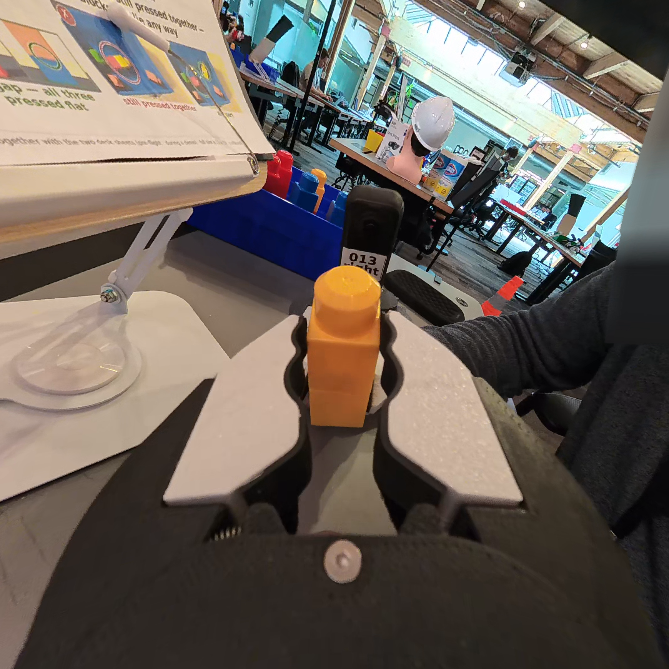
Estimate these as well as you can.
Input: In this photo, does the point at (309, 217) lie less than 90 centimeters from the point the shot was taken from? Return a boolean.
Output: true
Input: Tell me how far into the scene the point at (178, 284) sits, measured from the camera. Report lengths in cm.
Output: approximately 37.5 centimeters
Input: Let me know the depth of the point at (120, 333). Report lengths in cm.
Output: approximately 28.4 centimeters
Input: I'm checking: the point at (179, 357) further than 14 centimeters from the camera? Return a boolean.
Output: true
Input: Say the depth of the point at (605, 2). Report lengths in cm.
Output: approximately 279.4 centimeters
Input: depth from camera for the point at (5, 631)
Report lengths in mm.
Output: approximately 144 millimeters
